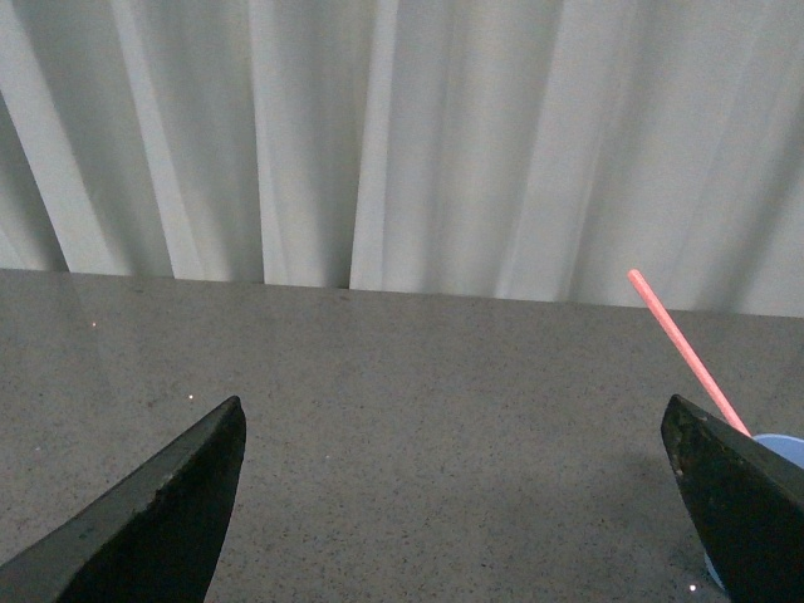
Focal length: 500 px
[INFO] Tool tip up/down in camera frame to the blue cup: Down
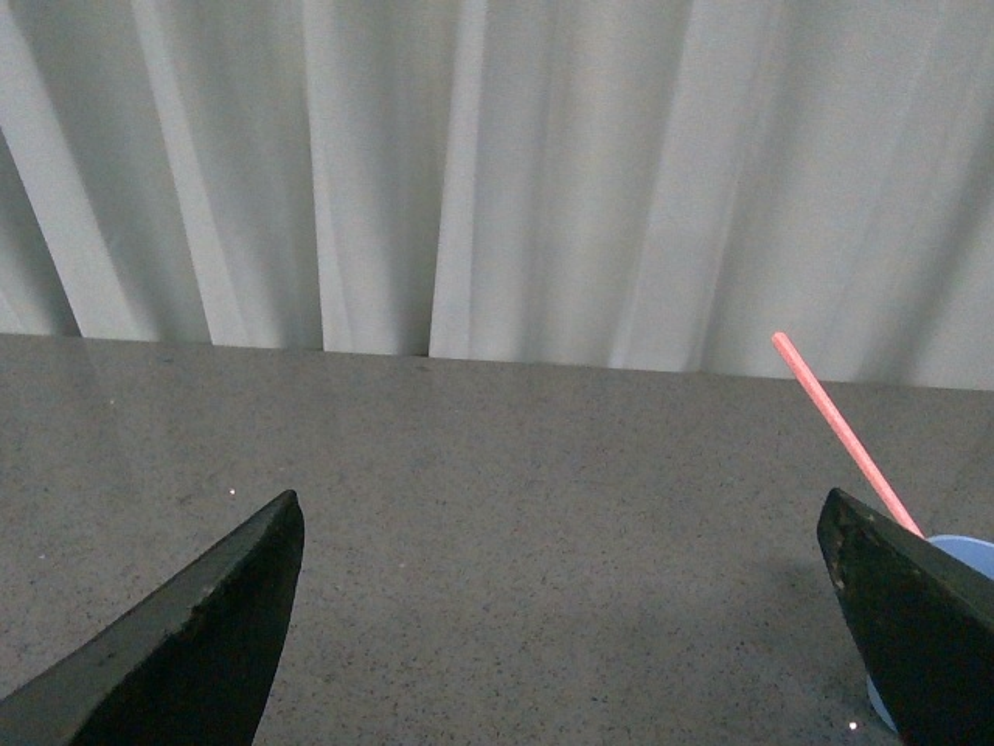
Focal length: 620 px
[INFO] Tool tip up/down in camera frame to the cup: Down
